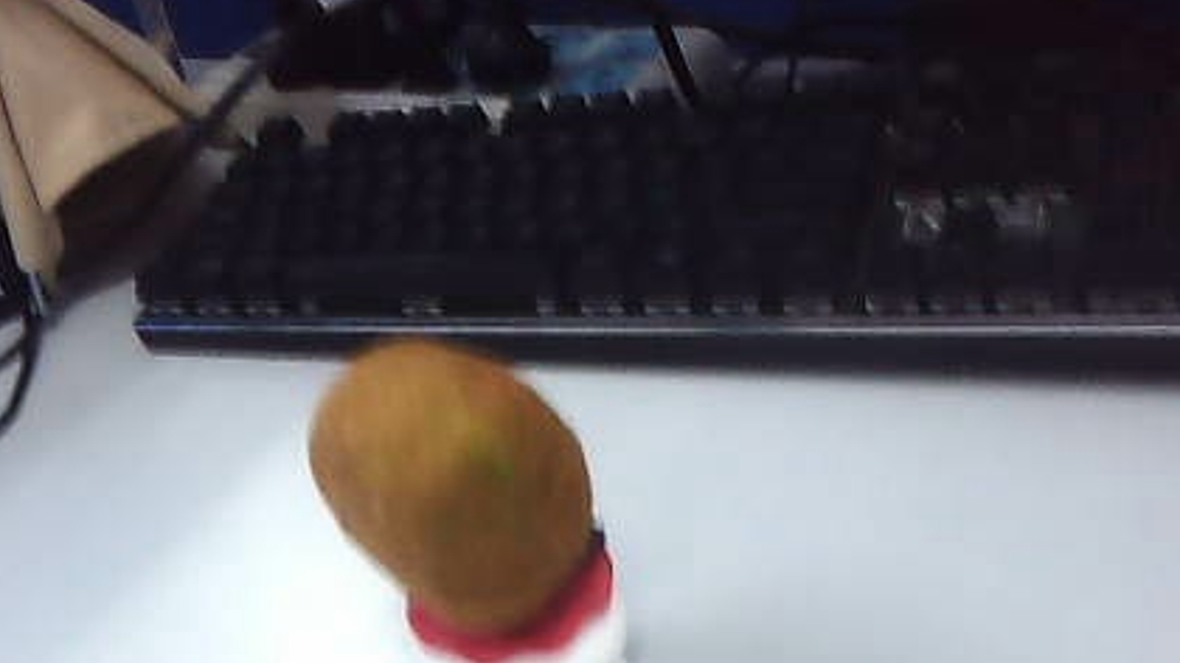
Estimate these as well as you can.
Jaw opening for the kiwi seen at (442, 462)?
About 6.6 cm
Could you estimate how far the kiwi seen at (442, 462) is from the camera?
About 24.9 cm
